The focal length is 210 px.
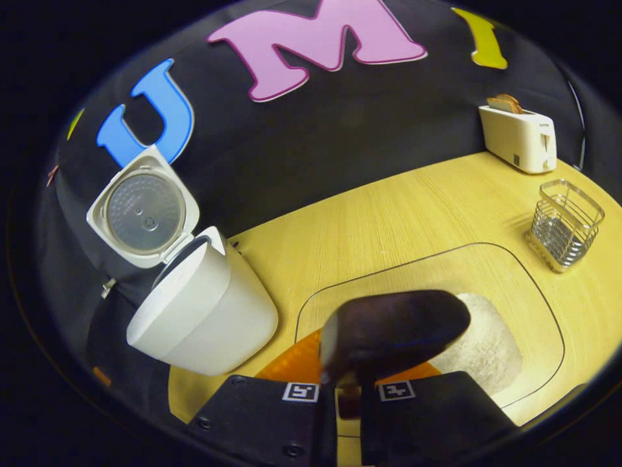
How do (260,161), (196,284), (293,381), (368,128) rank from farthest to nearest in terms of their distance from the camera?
(260,161) → (368,128) → (196,284) → (293,381)

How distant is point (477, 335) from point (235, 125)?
1.753 ft

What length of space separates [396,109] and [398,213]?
0.260 m

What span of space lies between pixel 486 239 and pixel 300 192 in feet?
1.430

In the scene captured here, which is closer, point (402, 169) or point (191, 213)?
point (191, 213)

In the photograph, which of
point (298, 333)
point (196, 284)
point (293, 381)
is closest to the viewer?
point (293, 381)

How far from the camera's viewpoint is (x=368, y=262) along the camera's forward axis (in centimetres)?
34.7

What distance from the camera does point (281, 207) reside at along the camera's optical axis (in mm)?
567

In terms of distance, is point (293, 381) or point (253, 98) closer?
point (293, 381)

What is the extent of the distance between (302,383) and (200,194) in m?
0.546

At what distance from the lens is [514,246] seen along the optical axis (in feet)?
0.669

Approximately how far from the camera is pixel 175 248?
1.348ft

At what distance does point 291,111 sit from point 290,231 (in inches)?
13.13

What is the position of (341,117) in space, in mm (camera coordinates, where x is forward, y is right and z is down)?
(360, 52, -267)

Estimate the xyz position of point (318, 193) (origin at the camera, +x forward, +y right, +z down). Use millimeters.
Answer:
(536, 18, -117)

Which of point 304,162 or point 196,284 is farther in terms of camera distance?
point 304,162

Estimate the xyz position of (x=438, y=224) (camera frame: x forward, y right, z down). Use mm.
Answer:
(325, 228, -21)

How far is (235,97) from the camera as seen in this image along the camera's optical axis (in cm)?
29.7

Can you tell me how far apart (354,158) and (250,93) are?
0.288 meters

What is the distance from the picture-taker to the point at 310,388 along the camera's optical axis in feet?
0.198

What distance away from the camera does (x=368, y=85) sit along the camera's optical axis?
29.7 cm

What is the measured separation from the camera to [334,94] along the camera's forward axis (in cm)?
31.5

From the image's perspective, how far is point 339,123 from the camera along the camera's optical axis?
37.4 centimetres
